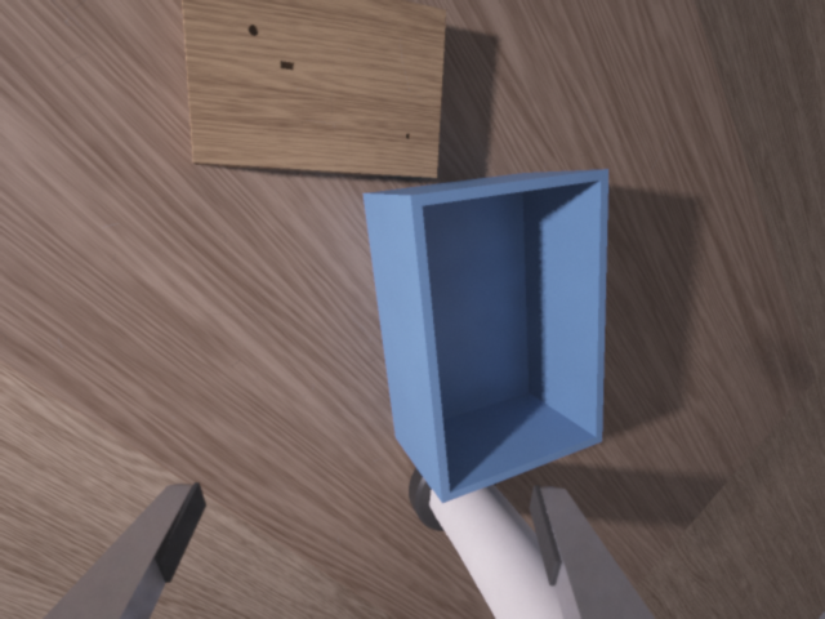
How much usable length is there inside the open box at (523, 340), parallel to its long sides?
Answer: About 21 centimetres
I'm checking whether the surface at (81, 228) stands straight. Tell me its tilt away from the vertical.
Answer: About 90 degrees
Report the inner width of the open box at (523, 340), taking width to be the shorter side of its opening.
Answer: About 14 centimetres
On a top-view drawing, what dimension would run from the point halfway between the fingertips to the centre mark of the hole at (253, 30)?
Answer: About 16 centimetres
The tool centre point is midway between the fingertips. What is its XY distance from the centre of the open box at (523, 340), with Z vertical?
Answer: About 17 centimetres
